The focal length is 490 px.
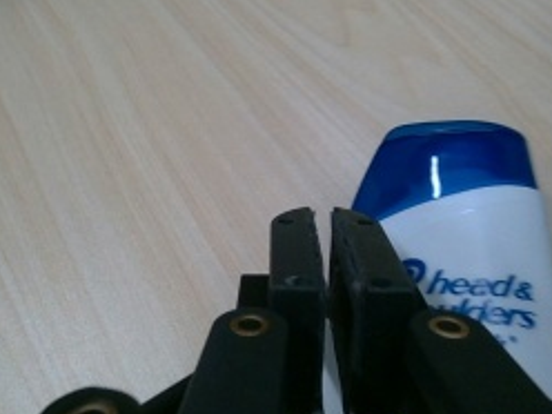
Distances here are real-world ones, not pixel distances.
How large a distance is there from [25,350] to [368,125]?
136mm

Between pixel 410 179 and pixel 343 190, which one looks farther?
pixel 343 190

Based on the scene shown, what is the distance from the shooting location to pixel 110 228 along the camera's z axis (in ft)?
0.547

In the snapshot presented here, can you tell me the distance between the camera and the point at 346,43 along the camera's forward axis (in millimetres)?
197

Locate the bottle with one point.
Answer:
(468,245)

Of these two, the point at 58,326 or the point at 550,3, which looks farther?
the point at 550,3

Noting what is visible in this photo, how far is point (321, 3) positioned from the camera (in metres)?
0.210

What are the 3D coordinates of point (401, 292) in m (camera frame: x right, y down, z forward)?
(0.019, 0.013, 0.073)

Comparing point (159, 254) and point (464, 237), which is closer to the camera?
point (464, 237)

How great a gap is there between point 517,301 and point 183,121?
0.134 m

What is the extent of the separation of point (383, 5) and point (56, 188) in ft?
0.497

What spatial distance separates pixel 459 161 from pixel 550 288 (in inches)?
1.49

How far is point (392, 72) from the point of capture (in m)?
0.187

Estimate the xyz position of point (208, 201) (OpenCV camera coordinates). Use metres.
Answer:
(-0.023, -0.002, 0.168)

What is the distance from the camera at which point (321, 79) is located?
18.9 centimetres

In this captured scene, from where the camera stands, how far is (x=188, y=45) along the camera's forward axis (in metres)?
0.207

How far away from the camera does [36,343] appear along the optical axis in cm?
14.9

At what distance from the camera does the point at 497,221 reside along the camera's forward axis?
0.369ft
